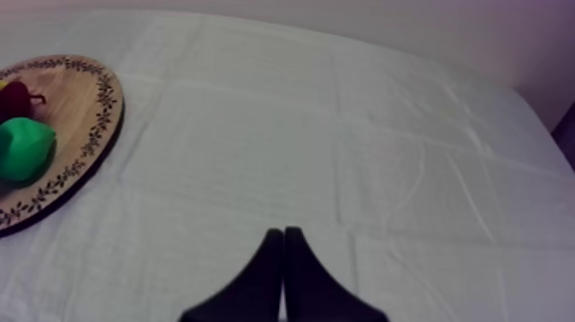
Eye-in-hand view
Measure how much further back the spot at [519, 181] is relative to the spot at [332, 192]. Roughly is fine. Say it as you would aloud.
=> One hundred five millimetres.
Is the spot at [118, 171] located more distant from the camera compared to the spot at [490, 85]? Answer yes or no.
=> No.
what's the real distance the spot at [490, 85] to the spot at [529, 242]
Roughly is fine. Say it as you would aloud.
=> Four hundred twenty-two millimetres.
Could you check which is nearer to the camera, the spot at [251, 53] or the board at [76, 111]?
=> The board at [76, 111].
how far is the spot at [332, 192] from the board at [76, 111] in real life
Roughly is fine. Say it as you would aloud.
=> Three hundred six millimetres.
